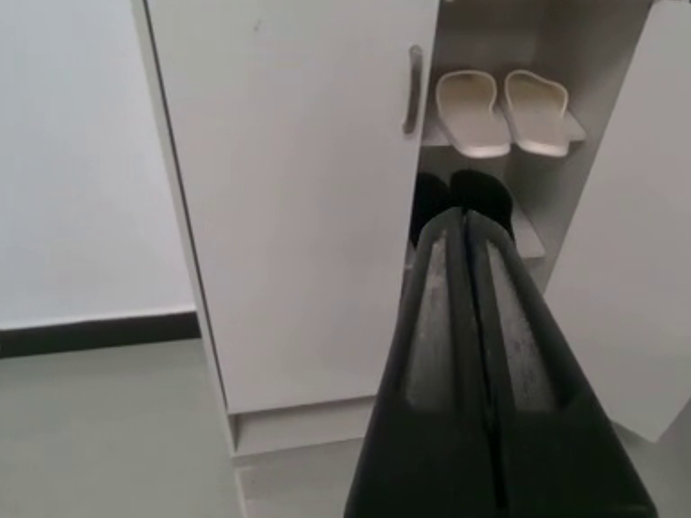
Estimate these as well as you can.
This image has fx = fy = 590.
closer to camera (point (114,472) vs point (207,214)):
Point (207,214).
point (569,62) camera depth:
71.2 centimeters.
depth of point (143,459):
95.0 centimeters.
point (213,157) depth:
54.1 centimeters.
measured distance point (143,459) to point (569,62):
84.5 centimeters.
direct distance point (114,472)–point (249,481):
20.2 centimeters.
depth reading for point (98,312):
103.8 centimeters.
